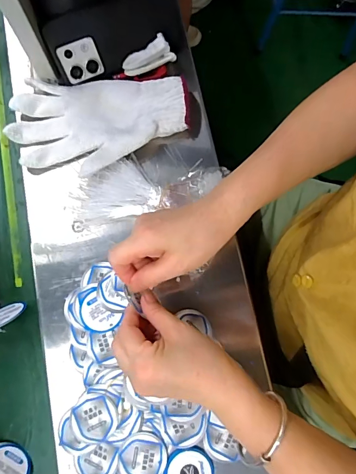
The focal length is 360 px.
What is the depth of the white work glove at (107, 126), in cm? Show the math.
Endpoints: (3, 130), (187, 125)
Actual size ≈ 22.2 cm
Apparent size = √((187 − 3)² + (130 − 125)²) = 184 px
Depth = focal length × actual size / apparent size = 360 × 22.2 / 184 = 43.4 cm
